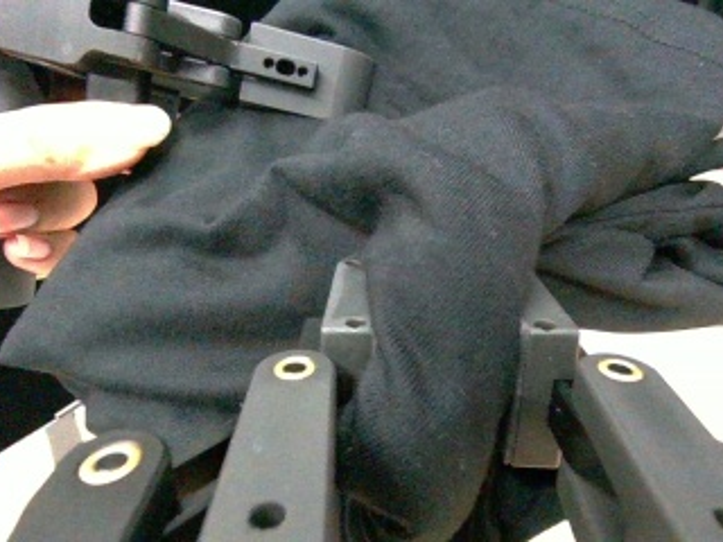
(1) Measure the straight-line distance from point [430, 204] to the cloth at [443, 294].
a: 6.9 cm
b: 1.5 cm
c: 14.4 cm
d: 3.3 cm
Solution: b: 1.5 cm
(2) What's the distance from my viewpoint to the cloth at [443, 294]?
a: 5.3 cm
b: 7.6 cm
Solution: b: 7.6 cm
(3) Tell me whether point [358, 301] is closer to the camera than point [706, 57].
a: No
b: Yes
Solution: b: Yes
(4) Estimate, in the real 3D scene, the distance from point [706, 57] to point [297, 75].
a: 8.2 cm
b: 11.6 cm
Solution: b: 11.6 cm
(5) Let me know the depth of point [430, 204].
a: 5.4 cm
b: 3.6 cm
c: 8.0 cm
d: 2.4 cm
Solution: c: 8.0 cm
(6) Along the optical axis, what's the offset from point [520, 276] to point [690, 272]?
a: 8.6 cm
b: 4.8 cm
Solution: b: 4.8 cm
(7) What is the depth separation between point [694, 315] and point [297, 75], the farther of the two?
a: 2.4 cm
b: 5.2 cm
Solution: a: 2.4 cm
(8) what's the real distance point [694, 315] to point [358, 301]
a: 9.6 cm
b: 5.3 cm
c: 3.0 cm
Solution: a: 9.6 cm
